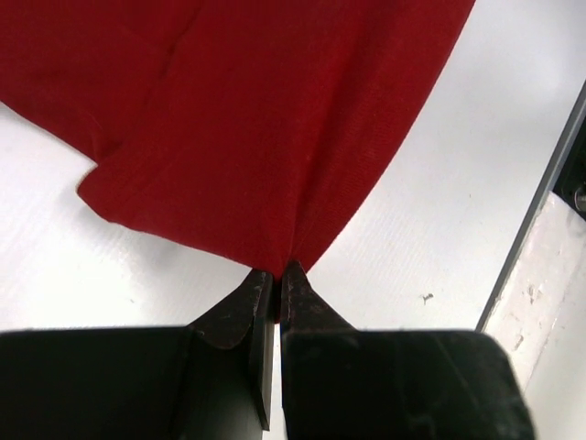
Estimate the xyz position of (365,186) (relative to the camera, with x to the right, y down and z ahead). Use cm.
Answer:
(4.5, -2.5, 22.8)

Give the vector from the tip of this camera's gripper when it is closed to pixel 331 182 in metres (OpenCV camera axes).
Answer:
(0.028, -0.042, 0.068)

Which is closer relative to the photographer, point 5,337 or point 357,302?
point 5,337

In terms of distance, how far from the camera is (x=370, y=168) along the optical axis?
22.9 centimetres

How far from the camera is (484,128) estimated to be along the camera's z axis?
0.38 m

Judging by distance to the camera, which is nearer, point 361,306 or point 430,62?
point 430,62

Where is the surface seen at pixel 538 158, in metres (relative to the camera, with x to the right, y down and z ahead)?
(0.279, -0.077, 0.407)

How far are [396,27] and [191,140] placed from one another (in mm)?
153

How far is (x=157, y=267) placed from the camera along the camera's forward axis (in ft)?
0.89

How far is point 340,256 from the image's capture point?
321 mm

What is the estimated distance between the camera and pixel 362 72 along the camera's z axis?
0.23m

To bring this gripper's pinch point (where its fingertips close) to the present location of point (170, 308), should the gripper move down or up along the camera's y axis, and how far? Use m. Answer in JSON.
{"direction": "down", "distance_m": 0.047}

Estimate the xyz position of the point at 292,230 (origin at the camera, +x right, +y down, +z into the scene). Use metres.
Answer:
(-0.002, 0.003, 0.203)

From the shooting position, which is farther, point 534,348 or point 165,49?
point 534,348

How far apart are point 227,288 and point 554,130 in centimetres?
41.4

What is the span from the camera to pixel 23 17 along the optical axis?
22.4cm

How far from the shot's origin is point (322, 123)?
8.75 inches

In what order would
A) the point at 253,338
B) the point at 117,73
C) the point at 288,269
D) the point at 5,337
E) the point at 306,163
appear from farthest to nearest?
the point at 117,73, the point at 306,163, the point at 288,269, the point at 253,338, the point at 5,337

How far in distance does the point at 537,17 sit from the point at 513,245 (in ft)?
0.87

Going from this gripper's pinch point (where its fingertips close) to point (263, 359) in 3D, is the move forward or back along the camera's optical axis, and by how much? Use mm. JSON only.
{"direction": "back", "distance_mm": 61}

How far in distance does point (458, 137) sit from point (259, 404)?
361 mm

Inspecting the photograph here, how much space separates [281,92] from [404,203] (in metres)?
0.18

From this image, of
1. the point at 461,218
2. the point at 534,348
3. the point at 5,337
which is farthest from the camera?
the point at 534,348

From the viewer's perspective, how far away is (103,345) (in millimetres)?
33

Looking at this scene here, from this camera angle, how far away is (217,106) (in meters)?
0.24

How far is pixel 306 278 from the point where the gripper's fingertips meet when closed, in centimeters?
3.4

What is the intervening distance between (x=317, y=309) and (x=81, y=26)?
25.5 centimetres
